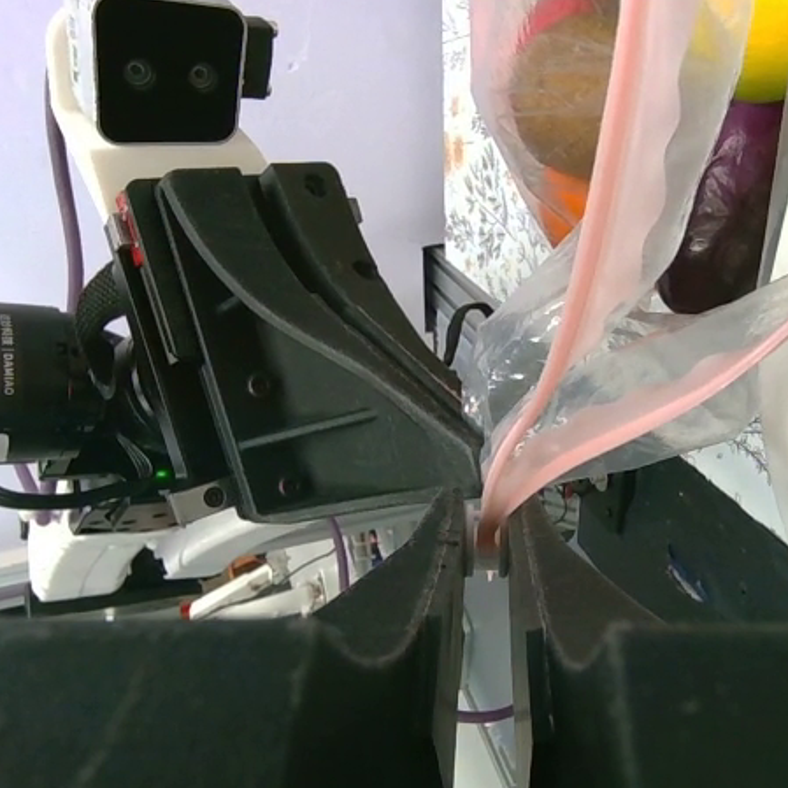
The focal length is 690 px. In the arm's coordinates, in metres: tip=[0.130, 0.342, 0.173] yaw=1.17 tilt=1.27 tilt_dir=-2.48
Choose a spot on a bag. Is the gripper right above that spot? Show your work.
Bag: pixel (590, 381)
Where the gripper would land: (489, 505)
Gap right in the picture ≈ -0.005 m (measured parallel to the ground, though from here the point appears right of the landing spot)
Gap up in the picture ≈ 0.024 m
Picture right, in the arm's axes = (cos(yaw), sin(yaw)) = (cos(1.17), sin(1.17)) = (0.390, 0.921)
Picture up, in the arm's axes = (-sin(yaw), cos(yaw)) = (-0.921, 0.390)
Move = gap right × picture right + gap up × picture up = -0.005 × (0.390, 0.921) + 0.024 × (-0.921, 0.390) = (-0.024, 0.005) m
Target = tip + move = (0.130, 0.342) + (-0.024, 0.005) = (0.106, 0.347) m
Distance to move = √((-0.024)² + 0.005²) = 0.025 m
Lined up (within 0.02 m)? 0.025 ≥ 0.02, so no
